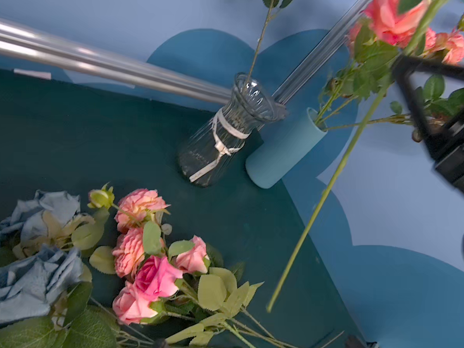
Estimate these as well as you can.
Q1. If the robot's leftward approach in the camera view was meant to end in line with the pink carnation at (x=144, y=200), which error did it make, overshot or stopped short?
A1. stopped short

Q2. If the pink rosebud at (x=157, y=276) were removed, would the number of items to the left of the gripper, from the camera's view, go down?
A2. yes

